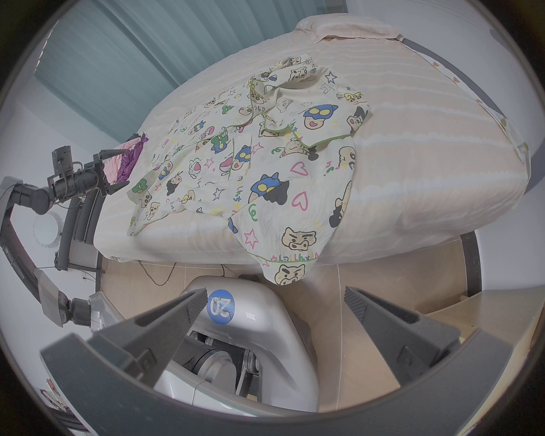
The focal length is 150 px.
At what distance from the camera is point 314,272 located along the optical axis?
1.761ft

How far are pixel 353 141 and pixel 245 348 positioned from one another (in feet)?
1.683

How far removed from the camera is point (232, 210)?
0.206 metres

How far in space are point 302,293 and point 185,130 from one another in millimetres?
710

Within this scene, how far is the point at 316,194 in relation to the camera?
173mm

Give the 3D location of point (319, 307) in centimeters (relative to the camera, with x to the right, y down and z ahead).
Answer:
(17.8, 33.6, 48.7)

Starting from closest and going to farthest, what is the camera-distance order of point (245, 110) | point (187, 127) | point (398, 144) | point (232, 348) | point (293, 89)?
point (398, 144) < point (293, 89) < point (245, 110) < point (232, 348) < point (187, 127)

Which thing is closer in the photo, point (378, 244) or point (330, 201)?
point (330, 201)

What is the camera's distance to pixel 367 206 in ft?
0.522

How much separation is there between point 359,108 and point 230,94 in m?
0.397

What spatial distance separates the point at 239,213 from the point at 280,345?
34.3 cm

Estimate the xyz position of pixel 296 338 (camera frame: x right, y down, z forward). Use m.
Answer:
(0.061, 0.300, 0.304)

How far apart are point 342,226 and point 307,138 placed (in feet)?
0.416

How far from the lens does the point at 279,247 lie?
194 millimetres

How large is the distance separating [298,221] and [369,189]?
3.84 inches

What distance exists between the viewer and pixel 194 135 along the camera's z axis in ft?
1.112

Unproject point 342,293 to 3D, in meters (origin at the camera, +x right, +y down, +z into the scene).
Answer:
(0.263, 0.278, 0.477)

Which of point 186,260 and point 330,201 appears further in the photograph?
point 186,260

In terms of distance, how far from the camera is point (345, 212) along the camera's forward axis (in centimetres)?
16.7

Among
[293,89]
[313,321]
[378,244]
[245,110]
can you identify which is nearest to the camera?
[378,244]

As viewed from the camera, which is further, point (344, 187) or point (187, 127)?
point (187, 127)

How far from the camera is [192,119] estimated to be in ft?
1.292

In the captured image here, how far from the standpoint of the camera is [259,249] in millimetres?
201
